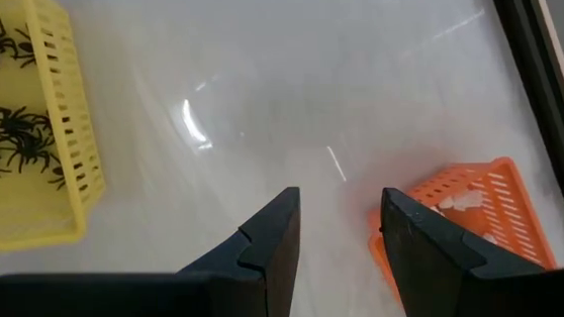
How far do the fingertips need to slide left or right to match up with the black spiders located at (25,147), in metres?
My estimate is 0.209m left.
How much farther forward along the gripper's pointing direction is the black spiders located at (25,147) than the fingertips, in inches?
About 4.4in, forward only.
